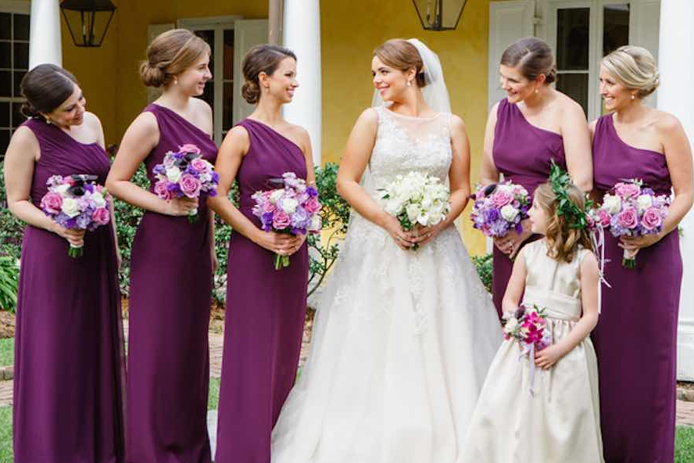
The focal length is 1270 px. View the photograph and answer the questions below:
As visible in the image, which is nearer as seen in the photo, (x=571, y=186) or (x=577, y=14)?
(x=571, y=186)

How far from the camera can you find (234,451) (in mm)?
5826

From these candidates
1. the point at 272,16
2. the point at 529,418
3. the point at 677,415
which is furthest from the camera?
the point at 272,16

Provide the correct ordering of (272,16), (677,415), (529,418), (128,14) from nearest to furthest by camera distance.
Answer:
1. (529,418)
2. (677,415)
3. (272,16)
4. (128,14)

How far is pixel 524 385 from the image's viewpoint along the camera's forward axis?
5.33m

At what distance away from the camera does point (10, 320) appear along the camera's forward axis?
1109cm

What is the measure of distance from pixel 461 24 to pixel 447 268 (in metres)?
7.64

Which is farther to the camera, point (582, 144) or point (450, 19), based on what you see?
point (450, 19)

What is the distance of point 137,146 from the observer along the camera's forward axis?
573cm

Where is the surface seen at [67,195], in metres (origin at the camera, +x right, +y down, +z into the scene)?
(-1.23, -0.16, 5.61)

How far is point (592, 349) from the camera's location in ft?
18.0

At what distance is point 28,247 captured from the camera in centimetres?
583

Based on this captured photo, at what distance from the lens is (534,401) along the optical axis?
17.4ft

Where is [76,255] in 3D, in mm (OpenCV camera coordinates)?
(-1213, 107, 5740)

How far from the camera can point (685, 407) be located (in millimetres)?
8024

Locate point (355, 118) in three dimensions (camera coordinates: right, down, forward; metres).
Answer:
(0.09, -1.26, 14.11)

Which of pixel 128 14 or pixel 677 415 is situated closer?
pixel 677 415

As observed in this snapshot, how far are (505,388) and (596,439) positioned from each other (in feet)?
1.44

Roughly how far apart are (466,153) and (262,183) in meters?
0.98

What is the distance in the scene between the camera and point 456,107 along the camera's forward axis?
1329 centimetres

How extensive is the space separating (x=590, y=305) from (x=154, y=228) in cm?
199

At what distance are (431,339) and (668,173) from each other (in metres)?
1.34

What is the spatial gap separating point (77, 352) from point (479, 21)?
8044 mm
